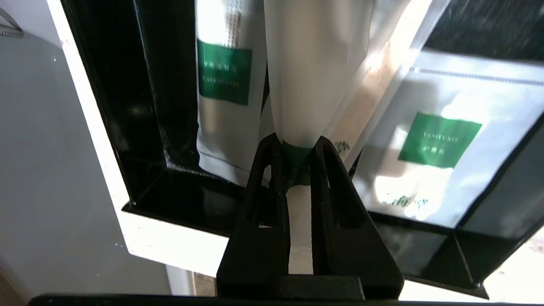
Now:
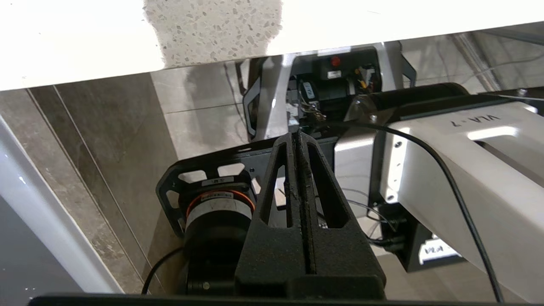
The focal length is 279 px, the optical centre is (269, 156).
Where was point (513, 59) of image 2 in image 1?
out of view
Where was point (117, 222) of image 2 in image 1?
hidden
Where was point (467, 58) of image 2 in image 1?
out of view
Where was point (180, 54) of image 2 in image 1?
out of view
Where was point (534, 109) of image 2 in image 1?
out of view
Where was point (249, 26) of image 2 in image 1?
out of view
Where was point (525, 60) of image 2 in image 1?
out of view
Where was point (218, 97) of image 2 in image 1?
hidden
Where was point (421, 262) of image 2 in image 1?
out of view
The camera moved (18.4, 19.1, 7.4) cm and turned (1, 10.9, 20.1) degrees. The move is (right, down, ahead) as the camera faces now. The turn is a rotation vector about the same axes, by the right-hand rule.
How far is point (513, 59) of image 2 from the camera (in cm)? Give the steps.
Match in image 1: out of view, so can't triangulate
Estimated depth: about 123.9 cm
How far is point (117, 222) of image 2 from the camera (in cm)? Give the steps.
Match in image 1: hidden, so can't triangulate
Estimated depth: about 66.6 cm
